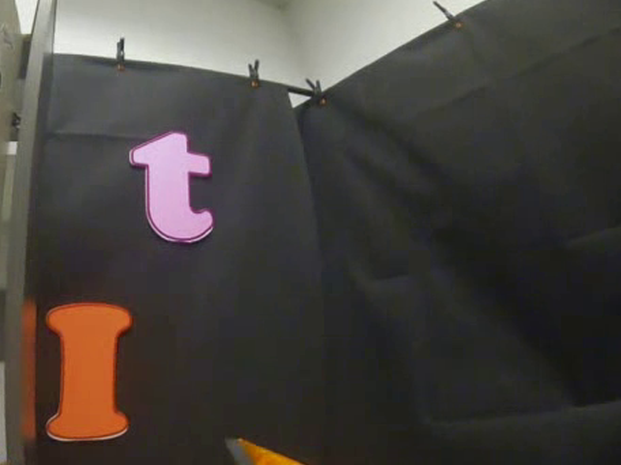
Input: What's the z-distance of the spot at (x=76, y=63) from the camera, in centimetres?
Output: 89.5cm.
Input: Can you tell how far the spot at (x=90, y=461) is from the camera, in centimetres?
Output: 66.2cm.
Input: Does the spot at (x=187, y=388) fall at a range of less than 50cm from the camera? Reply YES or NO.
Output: NO.
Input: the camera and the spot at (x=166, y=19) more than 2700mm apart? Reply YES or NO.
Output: NO.
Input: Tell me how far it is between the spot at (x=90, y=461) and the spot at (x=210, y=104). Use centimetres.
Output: 99.3cm.
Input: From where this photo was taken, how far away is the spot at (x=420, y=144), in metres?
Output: 0.975m.
